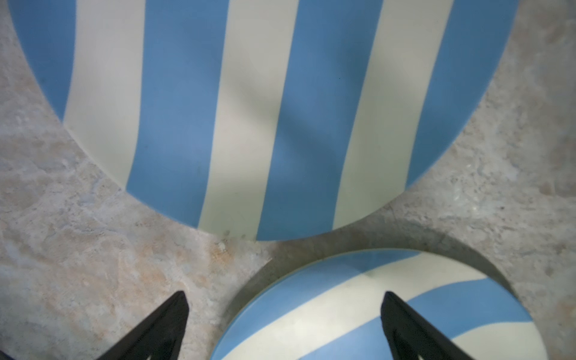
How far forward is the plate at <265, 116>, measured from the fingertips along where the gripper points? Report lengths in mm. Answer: 38 mm
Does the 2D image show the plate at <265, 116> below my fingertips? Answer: no
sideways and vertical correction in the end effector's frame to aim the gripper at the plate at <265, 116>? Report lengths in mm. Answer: 9 mm left / 71 mm up
